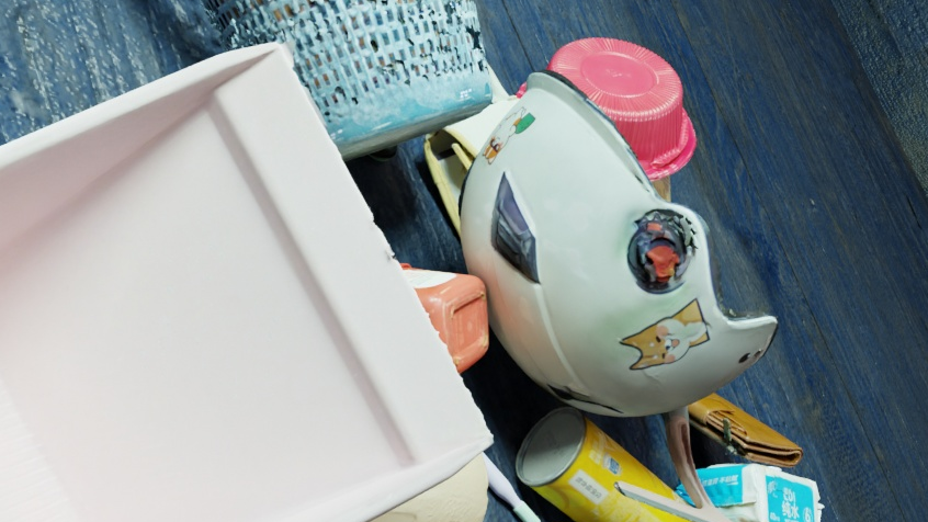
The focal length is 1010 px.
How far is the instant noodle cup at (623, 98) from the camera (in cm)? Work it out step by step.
Endpoints: (571, 41), (684, 166)
True size ≈ 16.9 cm
Apparent size = sqrt((684 - 571)^2 + (166 - 41)^2) = 169 px
Distance = focal length * true size / apparent size = 1010 * 16.9 / 169 = 101.0 cm
